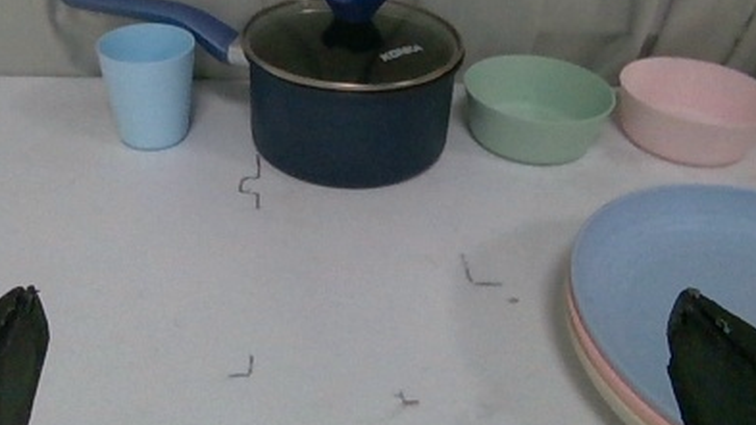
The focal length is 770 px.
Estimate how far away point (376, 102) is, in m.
0.530
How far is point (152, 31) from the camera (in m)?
0.629
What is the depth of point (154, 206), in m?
0.560
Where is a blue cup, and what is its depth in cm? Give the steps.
Position in the image: (145, 56)
Edges: (146, 24), (146, 149)
Span in pixels = 149 - 24 = 125 px
Actual span ≈ 10.3 cm
Distance from the camera = focal length × actual span / span in pixels = 770 × 10.3 / 125 = 63.4 cm
